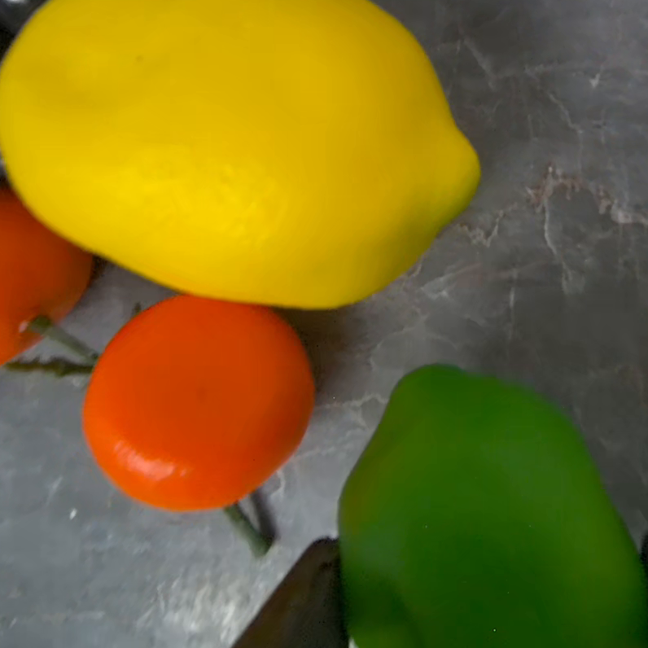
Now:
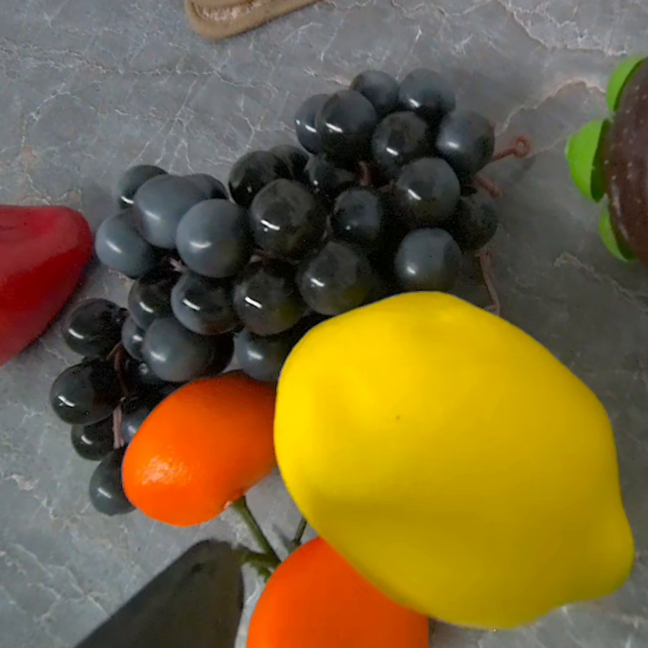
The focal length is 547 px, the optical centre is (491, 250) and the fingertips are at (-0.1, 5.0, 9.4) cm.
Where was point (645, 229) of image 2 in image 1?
out of view
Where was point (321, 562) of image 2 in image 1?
[151, 319]
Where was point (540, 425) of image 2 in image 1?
[325, 29]
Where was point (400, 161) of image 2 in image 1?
out of view
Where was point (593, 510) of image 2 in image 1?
[413, 114]
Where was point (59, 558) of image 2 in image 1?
out of view
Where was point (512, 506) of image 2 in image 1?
[315, 120]
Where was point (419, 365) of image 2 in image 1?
[154, 2]
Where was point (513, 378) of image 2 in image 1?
out of view
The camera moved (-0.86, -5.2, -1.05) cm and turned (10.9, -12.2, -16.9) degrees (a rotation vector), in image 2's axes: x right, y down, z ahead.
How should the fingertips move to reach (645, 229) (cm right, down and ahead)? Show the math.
In image 1: out of view, so can't triangulate
Depth by eye: about 12.4 cm
Right of the camera = (x - centre x) * depth / focal length = (645 - 491) * 12.4 / 547 = 3.5 cm
Down from the camera = (y - centre y) * depth / focal length = (229 - 250) * 12.4 / 547 = -0.5 cm
Offset = (right, down, depth) - fingertips = (3.5, -0.5, 12.4) - (-0.1, 5.0, 9.4) = (3.6, -5.5, 3.0) cm
Would closing now pinch that exact spot? no
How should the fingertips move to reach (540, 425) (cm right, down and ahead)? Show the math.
In image 1: (325, 29)
Lens distortion: small
With the camera's turn undone = (325, 29) rotated by (-10.9, 12.2, 16.9) degrees = (501, 128)
Shift in y = 128 - 425 = -297 px
Pixels from centre = 128 - 250 = -122 px
Depth = (focal length * move down - pixels from centre * move ahead) / shift = (547 * (-5.2) - (-122) * (-1.05)) / (-297) = (-2844.4 - 128.1) / (-297) = -2972.5 / (-297) = 10.0 cm
Right of the camera: about 0.9 cm
Down from the camera: about 3.0 cm
Offset = (right, down, depth) - fingertips = (0.9, 3.0, 10.0) - (-0.1, 5.0, 9.4) = (1.0, -2.0, 0.6) cm
Would closing now pinch that exact spot? maybe
